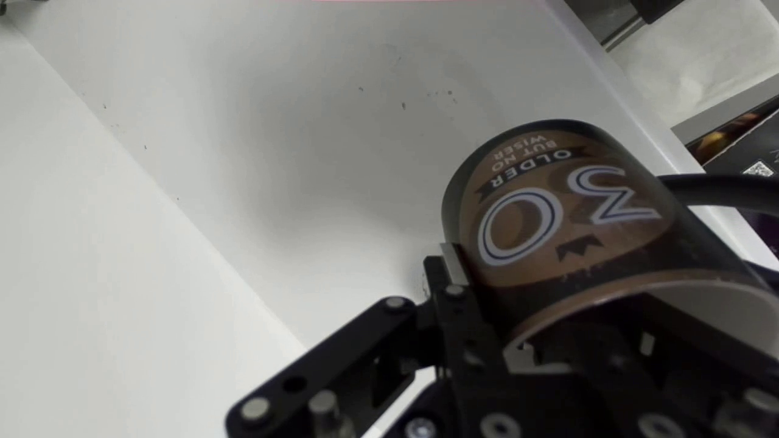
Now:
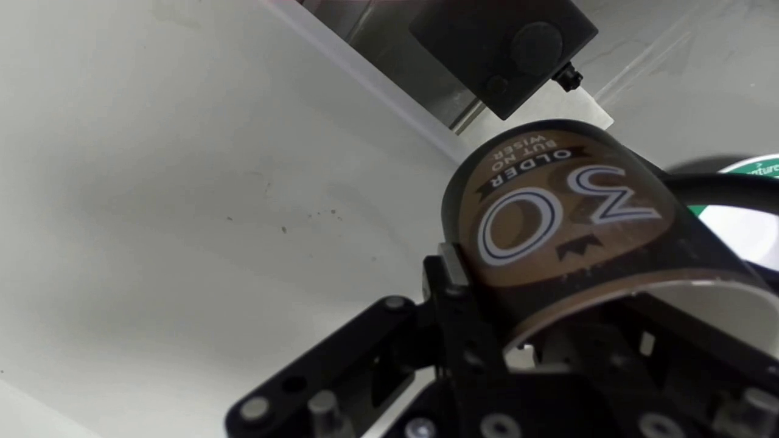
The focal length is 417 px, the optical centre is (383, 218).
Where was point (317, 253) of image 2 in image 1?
[428, 133]
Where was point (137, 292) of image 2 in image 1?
[279, 147]
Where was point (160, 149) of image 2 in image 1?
[318, 15]
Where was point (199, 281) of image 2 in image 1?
[326, 144]
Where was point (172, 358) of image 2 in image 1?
[294, 211]
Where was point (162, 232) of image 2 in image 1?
[306, 94]
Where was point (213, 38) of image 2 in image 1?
out of view
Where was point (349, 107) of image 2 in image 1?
out of view
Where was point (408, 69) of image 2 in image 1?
out of view
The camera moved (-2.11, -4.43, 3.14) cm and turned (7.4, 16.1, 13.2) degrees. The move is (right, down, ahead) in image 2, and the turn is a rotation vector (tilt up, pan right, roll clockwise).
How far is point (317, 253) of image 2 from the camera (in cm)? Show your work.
Same point in image 1: (428, 133)
Lens distortion: small
Without the rotation = (428, 133) rotated by (-7.4, -16.1, -13.2) degrees = (297, 193)
Shift in y = 193 - 253 = -60 px
Pixels from centre = 193 - 218 = -25 px
Depth = (focal length * move down - pixels from centre * move ahead) / shift = (417 * (-4.43) - (-25) * 3.14) / (-60) = (-1847.31 - (-78.5)) / (-60) = -1768.81 / (-60) = 29.5 cm
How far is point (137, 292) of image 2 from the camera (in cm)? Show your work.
Same point in image 1: (279, 147)
Lens distortion: small
Without the rotation = (279, 147) rotated by (-7.4, -16.1, -13.2) degrees = (135, 239)
Shift in y = 239 - 292 = -53 px
Pixels from centre = 239 - 218 = 21 px
Depth = (focal length * move down - pixels from centre * move ahead) / shift = (417 * (-4.43) - 21 * 3.14) / (-53) = (-1847.31 - 65.94) / (-53) = -1913.25 / (-53) = 36.1 cm
